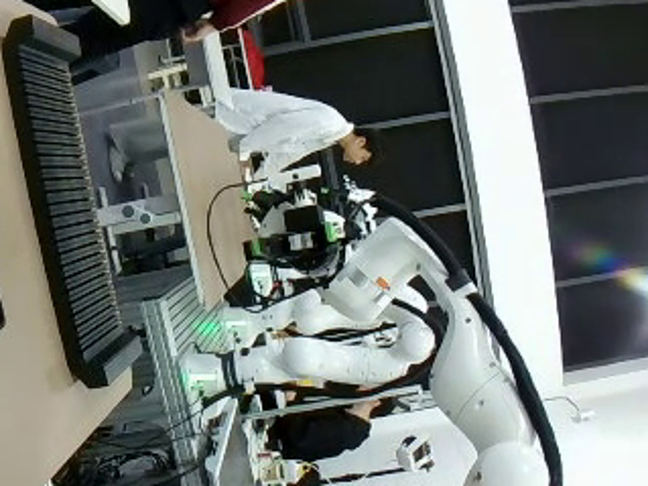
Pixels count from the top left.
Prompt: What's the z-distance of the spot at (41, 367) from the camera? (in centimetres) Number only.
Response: 85.5

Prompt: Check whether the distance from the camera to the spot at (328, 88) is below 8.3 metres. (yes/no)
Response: yes

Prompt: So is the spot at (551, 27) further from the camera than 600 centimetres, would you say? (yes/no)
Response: no

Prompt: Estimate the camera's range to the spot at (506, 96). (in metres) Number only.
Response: 5.157

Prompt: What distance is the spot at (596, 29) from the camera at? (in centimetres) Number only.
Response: 512.1

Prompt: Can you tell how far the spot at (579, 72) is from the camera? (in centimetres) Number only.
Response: 515.1

